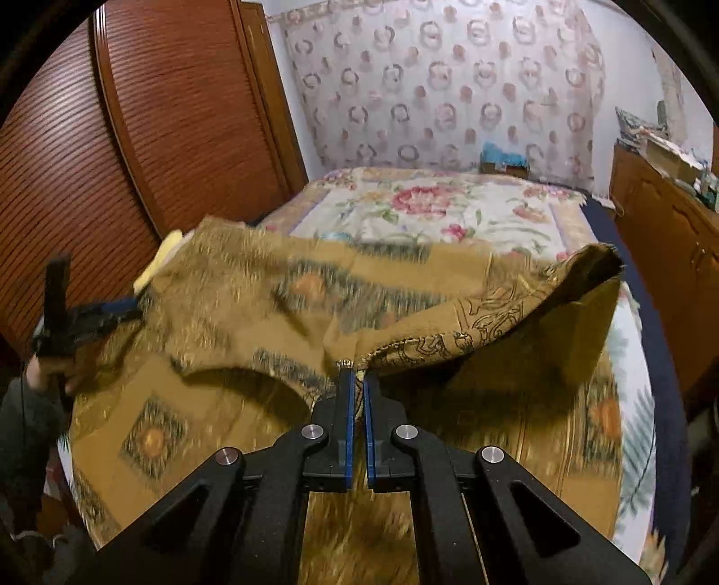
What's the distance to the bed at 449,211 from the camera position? 0.979 m.
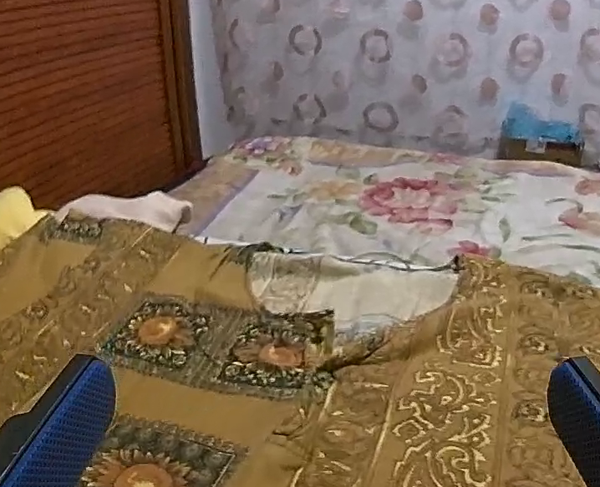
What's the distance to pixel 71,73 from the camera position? 1.016 m.
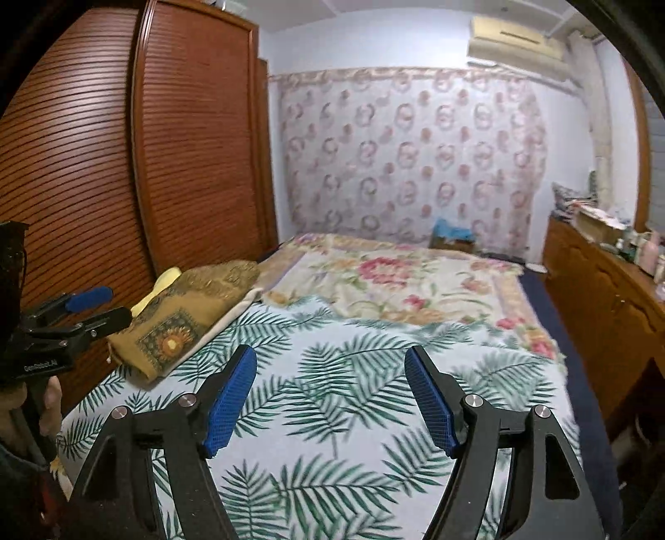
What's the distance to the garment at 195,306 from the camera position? 0.390 m.
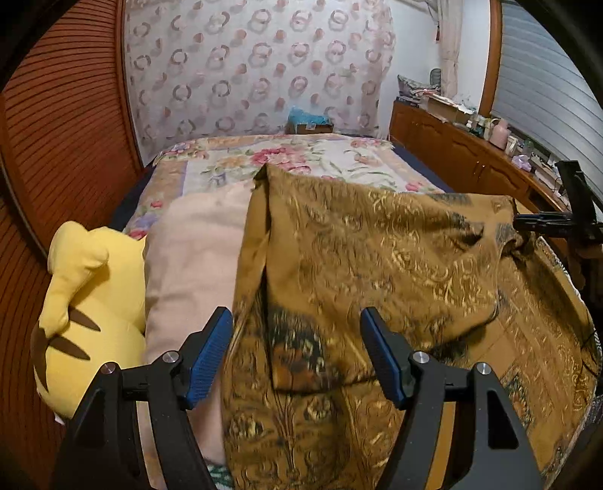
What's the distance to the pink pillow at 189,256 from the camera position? 0.170 m.
